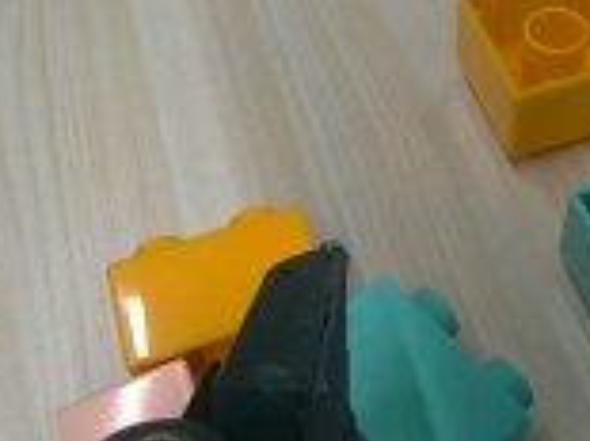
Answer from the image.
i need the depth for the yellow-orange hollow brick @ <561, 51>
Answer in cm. 15.9cm, roughly.
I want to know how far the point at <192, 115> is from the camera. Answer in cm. Looks like 19.1cm.
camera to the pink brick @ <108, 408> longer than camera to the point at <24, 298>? no
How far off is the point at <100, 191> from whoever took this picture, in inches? Its depth is about 7.2in.
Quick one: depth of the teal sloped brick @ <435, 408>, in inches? Close to 4.4in.
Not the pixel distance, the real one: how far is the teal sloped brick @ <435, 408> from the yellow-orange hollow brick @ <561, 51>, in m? They're about 0.083m apart.
